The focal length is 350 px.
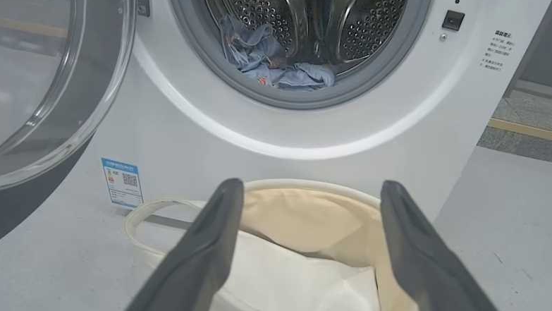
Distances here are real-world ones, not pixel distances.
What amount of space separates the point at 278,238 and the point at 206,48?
33.5 cm

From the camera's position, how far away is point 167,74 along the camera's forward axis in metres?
0.585

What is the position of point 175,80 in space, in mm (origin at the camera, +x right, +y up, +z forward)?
(-160, 119, 587)

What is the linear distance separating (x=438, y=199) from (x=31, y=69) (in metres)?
0.584

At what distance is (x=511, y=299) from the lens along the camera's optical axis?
67.9 centimetres

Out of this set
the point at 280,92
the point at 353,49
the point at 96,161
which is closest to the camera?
the point at 280,92

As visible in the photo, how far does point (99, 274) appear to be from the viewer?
0.661m

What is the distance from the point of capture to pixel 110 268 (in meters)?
0.676

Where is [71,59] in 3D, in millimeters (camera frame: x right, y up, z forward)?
(-225, 106, 416)

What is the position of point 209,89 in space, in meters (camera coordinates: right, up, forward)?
(-0.107, 0.105, 0.583)

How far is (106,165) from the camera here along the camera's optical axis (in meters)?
0.704

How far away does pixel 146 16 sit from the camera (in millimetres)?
543

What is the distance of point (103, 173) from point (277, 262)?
0.389m

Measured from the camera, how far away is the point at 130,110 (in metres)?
0.617

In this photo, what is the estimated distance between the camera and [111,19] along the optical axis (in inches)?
17.86

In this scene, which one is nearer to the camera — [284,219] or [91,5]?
[91,5]

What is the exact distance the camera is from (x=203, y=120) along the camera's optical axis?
23.64 inches

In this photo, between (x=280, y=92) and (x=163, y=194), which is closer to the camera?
(x=280, y=92)

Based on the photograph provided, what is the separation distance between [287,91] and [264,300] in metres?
0.329

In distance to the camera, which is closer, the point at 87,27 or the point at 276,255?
the point at 87,27

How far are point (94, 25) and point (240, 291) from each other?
0.400 meters

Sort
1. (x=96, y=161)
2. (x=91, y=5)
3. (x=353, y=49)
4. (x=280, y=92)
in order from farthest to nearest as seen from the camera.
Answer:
(x=353, y=49), (x=96, y=161), (x=280, y=92), (x=91, y=5)

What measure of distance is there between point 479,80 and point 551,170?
40.91 inches
